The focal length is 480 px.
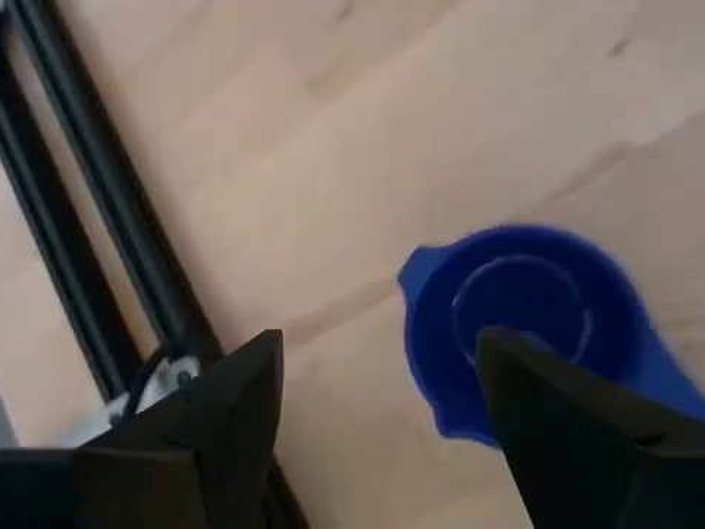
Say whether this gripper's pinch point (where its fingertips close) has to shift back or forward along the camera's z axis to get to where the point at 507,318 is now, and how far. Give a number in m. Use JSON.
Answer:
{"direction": "forward", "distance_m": 0.053}

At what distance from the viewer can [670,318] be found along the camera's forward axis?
18.0cm

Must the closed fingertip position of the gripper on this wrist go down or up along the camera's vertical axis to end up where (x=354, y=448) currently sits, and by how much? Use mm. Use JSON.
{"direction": "down", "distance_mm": 68}

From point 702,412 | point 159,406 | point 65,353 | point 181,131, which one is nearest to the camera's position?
point 159,406

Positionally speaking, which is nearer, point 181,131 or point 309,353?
point 309,353

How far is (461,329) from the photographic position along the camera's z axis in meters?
0.166

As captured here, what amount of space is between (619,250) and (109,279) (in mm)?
260

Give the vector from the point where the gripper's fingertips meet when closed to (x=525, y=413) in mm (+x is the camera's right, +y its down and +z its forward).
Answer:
(24, 6, -26)

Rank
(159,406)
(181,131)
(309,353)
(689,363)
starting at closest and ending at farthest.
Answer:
(159,406), (689,363), (309,353), (181,131)

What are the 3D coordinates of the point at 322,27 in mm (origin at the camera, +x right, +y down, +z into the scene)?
(-14, -112, 224)

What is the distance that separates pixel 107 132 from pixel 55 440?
200 mm

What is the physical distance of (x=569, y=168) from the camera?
19.0 centimetres

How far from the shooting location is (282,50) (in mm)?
232

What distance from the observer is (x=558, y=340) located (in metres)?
0.159

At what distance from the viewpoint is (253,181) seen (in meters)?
0.240

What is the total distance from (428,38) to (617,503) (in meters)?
0.195

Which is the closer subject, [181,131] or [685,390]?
[685,390]

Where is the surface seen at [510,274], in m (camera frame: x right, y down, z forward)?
(0.053, 0.003, 0.161)

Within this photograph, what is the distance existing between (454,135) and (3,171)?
0.291 metres

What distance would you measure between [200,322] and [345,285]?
0.274ft

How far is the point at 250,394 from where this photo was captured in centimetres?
7.9

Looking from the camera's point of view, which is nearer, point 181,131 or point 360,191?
point 360,191

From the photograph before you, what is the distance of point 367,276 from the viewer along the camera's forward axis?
22.1 centimetres

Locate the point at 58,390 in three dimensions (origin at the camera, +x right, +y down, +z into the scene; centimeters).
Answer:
(-18.9, 8.0, 29.4)

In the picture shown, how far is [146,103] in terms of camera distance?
26.2cm

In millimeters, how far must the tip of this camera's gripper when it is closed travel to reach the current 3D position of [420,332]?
60

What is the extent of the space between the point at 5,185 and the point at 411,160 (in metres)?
0.271
